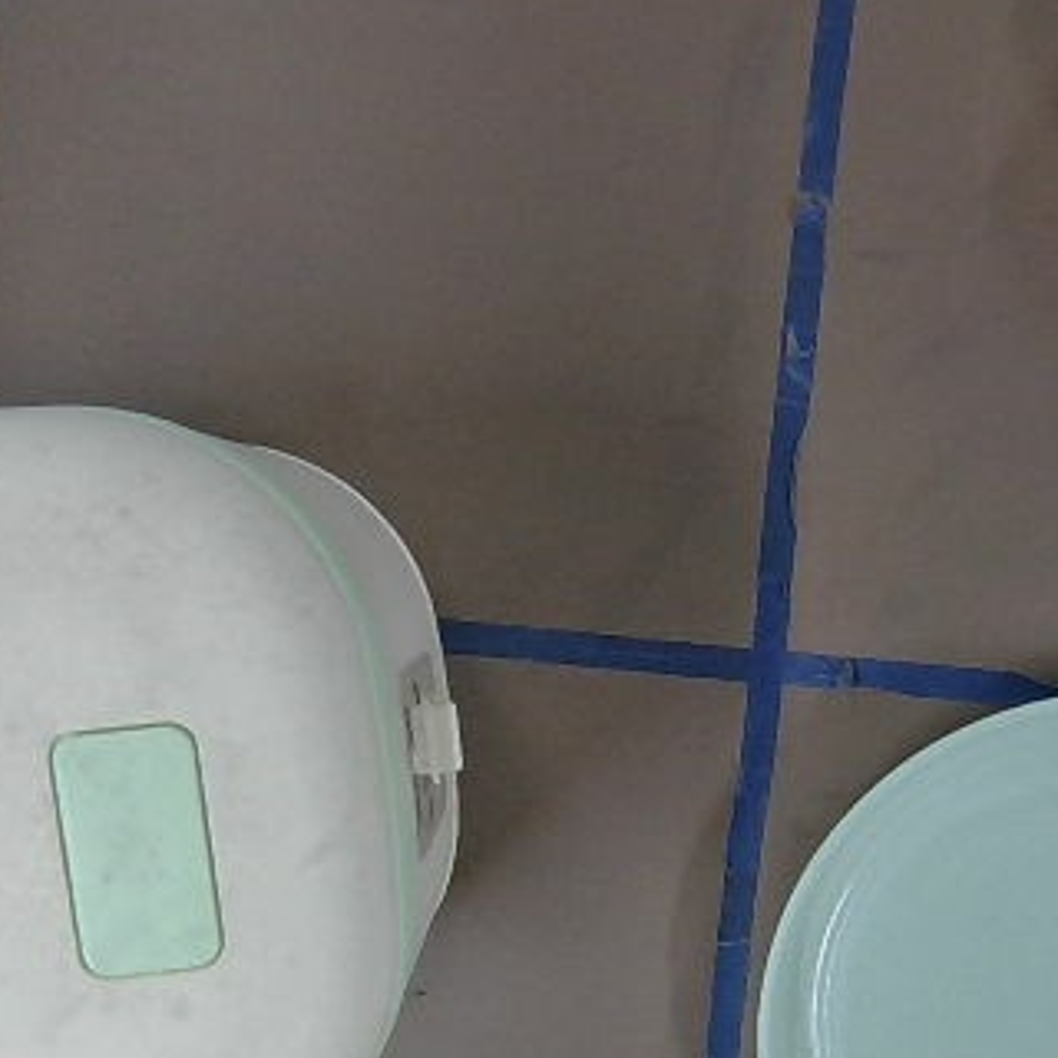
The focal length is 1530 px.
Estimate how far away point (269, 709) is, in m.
0.27
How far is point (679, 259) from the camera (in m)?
0.44
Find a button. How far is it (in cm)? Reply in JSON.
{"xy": [130, 801], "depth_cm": 26.9}
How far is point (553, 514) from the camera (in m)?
0.45
